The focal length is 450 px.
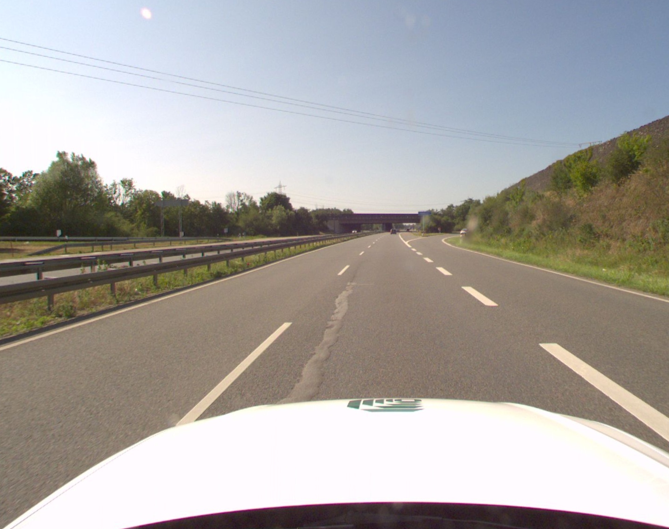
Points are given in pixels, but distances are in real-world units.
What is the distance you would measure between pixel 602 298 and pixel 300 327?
677 cm

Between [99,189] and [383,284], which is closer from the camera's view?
[383,284]

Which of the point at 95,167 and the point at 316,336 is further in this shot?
the point at 95,167

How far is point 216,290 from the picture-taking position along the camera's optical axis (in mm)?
12332

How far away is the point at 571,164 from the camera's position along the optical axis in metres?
30.0

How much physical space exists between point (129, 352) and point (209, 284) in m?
7.80

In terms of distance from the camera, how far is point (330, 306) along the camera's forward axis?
9.27 meters

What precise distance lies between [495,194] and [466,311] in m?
53.9

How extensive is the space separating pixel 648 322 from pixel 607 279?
627cm

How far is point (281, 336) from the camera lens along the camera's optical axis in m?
6.65

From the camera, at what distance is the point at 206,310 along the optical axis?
9104 millimetres

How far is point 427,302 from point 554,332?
10.9 ft

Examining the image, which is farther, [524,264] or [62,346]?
[524,264]

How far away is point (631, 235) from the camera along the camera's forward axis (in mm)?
17917

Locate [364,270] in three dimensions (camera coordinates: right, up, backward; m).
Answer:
(1.23, -0.19, -17.19)

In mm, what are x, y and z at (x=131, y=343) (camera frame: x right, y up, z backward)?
(-2725, -1031, -6619)

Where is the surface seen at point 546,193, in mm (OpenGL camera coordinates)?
(18959, 6223, -38279)

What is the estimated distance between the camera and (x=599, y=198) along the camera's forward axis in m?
24.8

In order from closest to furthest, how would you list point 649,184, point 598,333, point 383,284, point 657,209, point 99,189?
point 598,333, point 383,284, point 657,209, point 649,184, point 99,189

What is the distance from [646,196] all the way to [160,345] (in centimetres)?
2188

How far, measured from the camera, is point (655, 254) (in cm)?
1587

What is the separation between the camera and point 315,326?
289 inches

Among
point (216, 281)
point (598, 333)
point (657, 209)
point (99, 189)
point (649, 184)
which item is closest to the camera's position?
point (598, 333)
